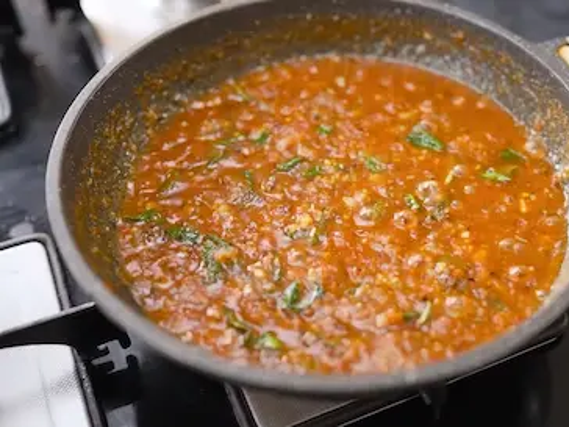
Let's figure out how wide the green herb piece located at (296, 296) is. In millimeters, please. 12 millimeters
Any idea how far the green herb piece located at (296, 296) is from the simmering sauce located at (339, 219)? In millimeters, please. 48 millimeters
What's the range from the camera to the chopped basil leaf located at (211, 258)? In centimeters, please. 56.7 centimeters
